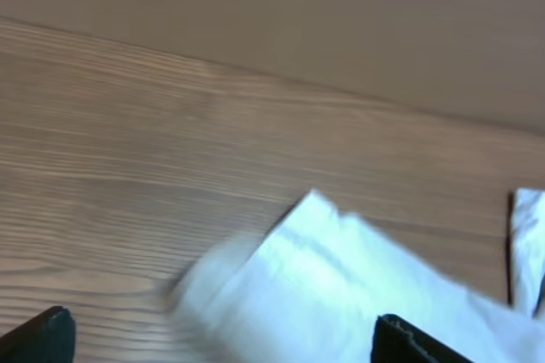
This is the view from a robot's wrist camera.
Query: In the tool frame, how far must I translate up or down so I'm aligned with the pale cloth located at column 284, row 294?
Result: down by 6.1 inches
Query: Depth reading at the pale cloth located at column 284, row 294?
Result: approx. 13.3 inches
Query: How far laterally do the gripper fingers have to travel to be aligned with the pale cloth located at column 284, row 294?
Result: right by 2.0 inches
